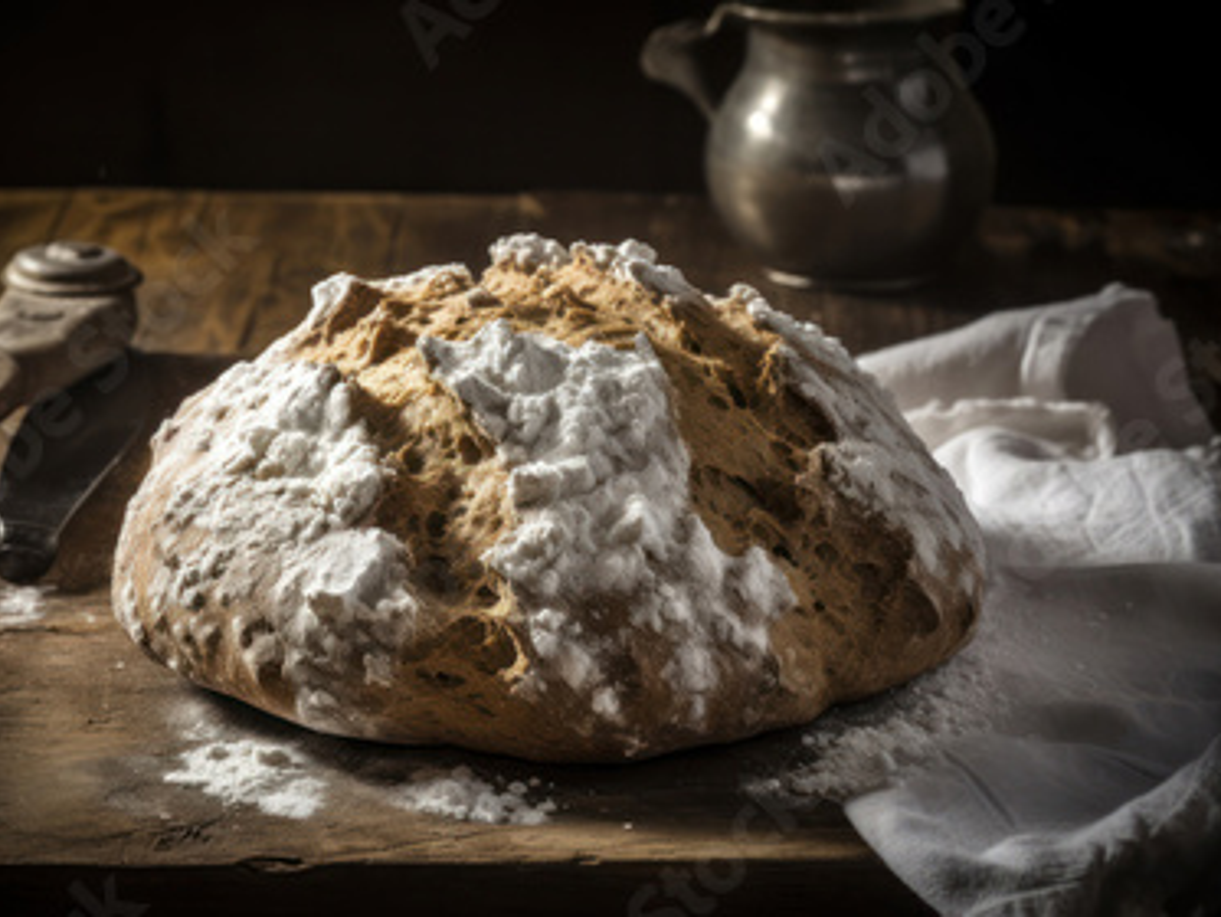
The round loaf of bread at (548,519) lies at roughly 71 cm from the camera.
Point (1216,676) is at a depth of 78 cm.
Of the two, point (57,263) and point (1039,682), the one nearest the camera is point (1039,682).
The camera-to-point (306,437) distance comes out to 75 cm.
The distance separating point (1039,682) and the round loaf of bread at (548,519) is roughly 16 cm.
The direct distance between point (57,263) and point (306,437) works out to 29 cm.
